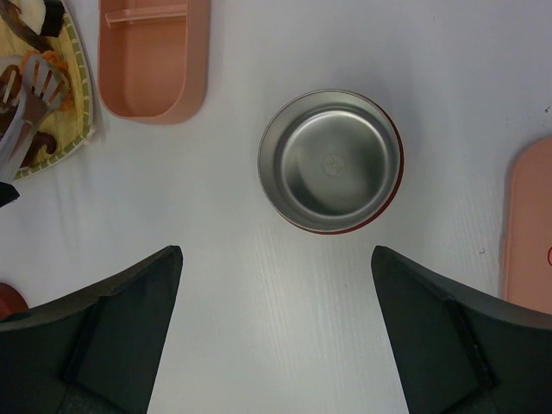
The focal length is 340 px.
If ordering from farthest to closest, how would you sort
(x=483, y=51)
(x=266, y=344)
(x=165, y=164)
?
(x=165, y=164), (x=266, y=344), (x=483, y=51)

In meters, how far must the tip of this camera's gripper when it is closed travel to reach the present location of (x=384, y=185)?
0.172

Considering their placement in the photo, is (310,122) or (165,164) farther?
(165,164)

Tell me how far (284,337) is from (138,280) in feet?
0.842

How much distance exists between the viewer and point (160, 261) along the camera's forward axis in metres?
0.126

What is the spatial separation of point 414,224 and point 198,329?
0.245 m

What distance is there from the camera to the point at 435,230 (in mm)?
289

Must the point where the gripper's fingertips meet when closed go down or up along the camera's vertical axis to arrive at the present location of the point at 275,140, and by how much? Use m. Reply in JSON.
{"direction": "up", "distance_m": 0.080}

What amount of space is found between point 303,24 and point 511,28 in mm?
171

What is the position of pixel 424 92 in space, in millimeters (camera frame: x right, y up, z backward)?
(123, 100, -285)

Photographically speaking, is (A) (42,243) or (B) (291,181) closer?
(B) (291,181)

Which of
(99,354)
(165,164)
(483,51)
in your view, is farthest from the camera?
(165,164)

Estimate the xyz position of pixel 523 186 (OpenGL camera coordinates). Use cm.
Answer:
(19.2, 1.9, -26.4)

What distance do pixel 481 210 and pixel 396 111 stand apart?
10.9cm

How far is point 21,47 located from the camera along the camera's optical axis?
407mm

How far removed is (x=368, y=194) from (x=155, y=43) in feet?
0.889

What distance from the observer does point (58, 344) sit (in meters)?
0.068

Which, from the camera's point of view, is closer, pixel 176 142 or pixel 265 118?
pixel 265 118

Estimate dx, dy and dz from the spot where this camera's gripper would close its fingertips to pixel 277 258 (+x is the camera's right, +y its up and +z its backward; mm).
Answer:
(0, -27, -183)

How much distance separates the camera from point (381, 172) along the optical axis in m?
0.291

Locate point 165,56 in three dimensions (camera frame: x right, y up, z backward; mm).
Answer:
(-120, 162, -352)

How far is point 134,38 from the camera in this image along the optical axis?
359 mm

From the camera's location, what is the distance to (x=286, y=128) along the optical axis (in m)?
0.295

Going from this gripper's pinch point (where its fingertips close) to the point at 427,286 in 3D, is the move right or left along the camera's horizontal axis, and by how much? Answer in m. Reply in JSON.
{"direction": "right", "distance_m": 0.044}

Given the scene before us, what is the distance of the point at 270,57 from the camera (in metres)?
0.323

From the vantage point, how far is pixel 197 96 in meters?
0.329

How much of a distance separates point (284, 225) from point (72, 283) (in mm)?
282
